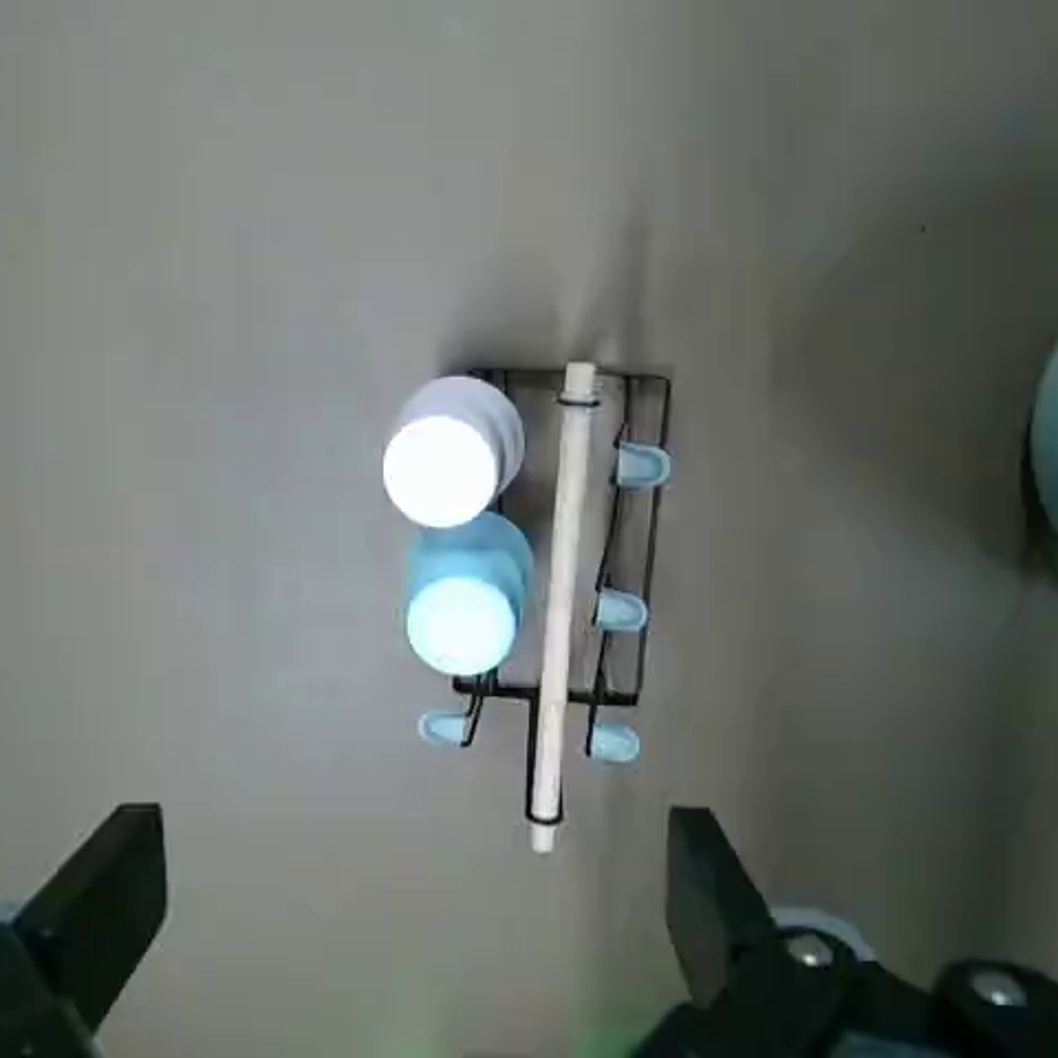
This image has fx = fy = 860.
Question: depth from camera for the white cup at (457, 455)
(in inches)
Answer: 16.3

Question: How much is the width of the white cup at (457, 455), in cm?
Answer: 6.3

